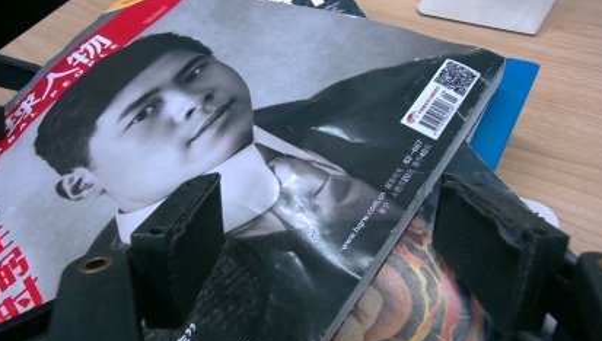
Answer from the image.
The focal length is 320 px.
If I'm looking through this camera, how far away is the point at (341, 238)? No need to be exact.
89 mm.
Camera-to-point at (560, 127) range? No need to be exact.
169 mm.
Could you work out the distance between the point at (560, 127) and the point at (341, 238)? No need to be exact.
156 mm.
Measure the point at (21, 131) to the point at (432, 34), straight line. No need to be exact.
274 mm.
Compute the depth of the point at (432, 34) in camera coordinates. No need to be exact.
228 mm.
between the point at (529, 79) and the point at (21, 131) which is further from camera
The point at (21, 131).
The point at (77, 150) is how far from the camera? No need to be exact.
159 mm.
